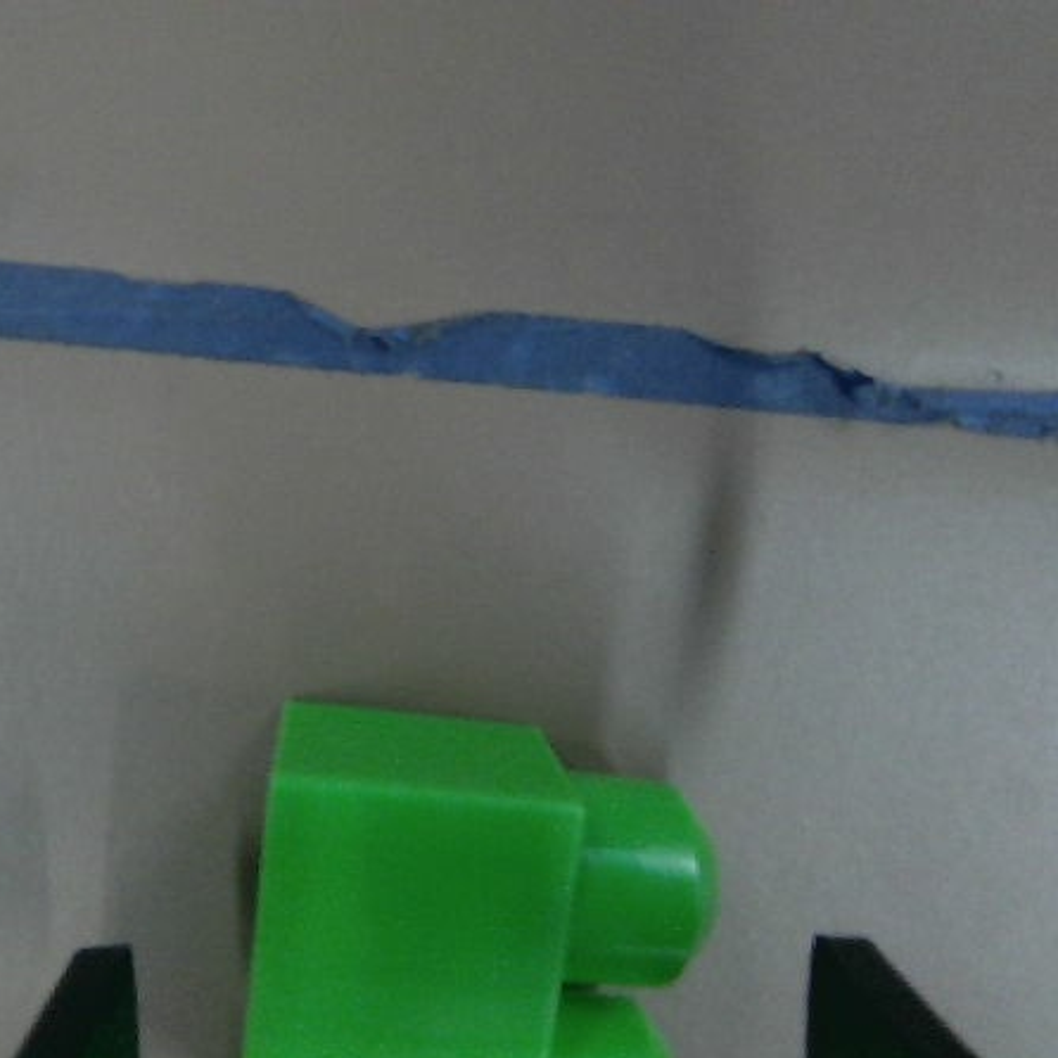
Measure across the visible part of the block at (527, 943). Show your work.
Real size ≈ 5.7 cm
Opposite edges: (254, 917), (691, 959)
Size in the image = √((691 − 254)² + (959 − 917)²) = 439 px
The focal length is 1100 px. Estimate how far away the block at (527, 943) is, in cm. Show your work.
Distance = focal length × real size / size in the image = 1100 × 5.7 / 439 = 14.3 cm
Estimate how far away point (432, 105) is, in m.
0.147
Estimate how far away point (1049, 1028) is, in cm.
17.3
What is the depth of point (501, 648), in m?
0.160
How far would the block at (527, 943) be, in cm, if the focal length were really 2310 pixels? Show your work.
Distance = focal length × real size / size in the image = 2310 × 5.7 / 439 = 30.0 cm
